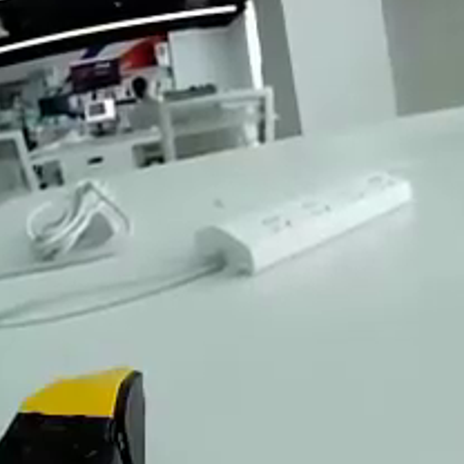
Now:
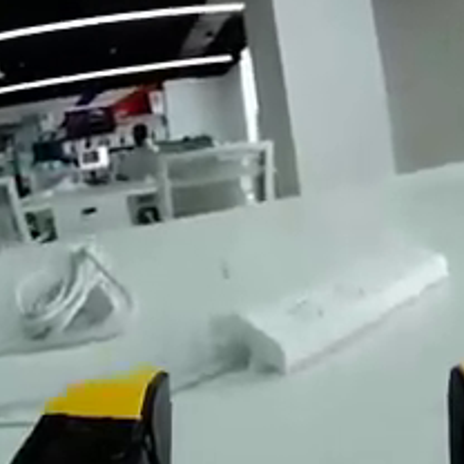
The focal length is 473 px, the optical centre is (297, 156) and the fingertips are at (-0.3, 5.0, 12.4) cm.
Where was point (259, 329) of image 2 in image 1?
[234, 237]
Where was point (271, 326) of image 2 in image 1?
[243, 235]
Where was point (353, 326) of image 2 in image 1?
[319, 237]
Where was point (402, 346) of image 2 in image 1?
[365, 257]
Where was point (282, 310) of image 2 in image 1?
[255, 222]
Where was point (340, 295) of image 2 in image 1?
[307, 210]
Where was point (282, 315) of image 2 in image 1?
[254, 226]
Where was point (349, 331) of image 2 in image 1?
[315, 240]
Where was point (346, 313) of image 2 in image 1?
[312, 225]
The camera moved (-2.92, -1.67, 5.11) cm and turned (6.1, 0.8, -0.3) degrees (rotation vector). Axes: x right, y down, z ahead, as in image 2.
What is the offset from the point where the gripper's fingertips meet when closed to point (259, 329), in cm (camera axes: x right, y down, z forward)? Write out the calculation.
Same point in image 1: (234, 237)
Lens distortion: too large to triangulate
Estimated depth ~ 30.5 cm
Right of the camera ~ -2.5 cm
Down from the camera ~ 11.7 cm
Offset = (right, down, depth) - fingertips = (-2.5, 11.7, 30.5) - (-0.3, 5.0, 12.4) = (-2.2, 6.7, 18.1) cm
Between the fingers? no
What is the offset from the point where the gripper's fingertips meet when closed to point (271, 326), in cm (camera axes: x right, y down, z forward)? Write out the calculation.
Same point in image 1: (243, 235)
Lens distortion: too large to triangulate
Estimated depth ~ 30.6 cm
Right of the camera ~ -1.8 cm
Down from the camera ~ 11.6 cm
Offset = (right, down, depth) - fingertips = (-1.8, 11.6, 30.6) - (-0.3, 5.0, 12.4) = (-1.5, 6.6, 18.2) cm
Between the fingers? no
